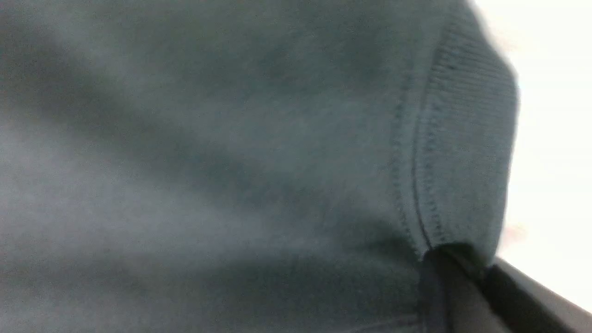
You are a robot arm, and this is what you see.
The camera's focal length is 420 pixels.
From the lens, the spot at <260, 157> is about 13 centimeters away.
The scene depth at the spot at <103, 204> is 13 centimeters.
Of the two, the spot at <77, 301> and the spot at <142, 91>, the farther is the spot at <77, 301>.
Depth-wise, of the spot at <533, 265> and the spot at <452, 132>, the nearer is the spot at <452, 132>.
Taking depth into account, the spot at <142, 91> and the spot at <103, 204> are 4 centimeters apart.
The estimated distance from the spot at <242, 19> to the spot at <77, 301> is 11 centimeters.
distance from the spot at <533, 265> to the spot at <452, 132> is roughly 9 centimeters
From the lens, the spot at <242, 19> is about 12 centimeters away.
